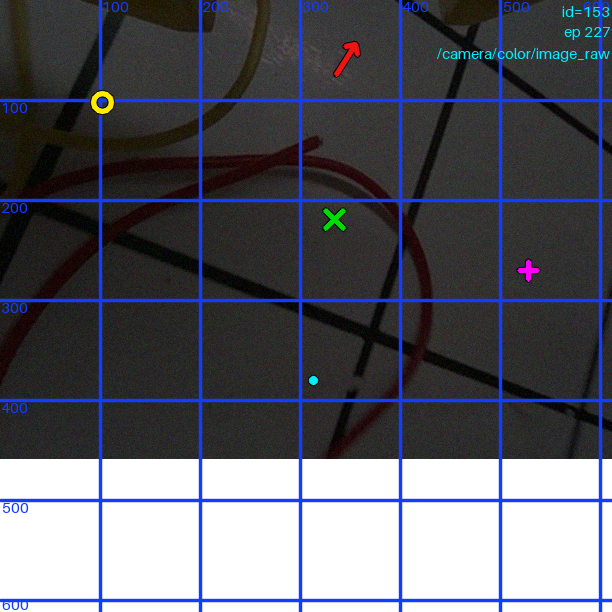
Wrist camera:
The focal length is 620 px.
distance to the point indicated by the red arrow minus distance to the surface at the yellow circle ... 3 cm.
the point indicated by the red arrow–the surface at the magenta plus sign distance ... 10 cm.
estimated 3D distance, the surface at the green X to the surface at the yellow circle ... 7 cm.
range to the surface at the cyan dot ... 18 cm.
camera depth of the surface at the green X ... 18 cm.
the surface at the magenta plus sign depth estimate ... 21 cm.
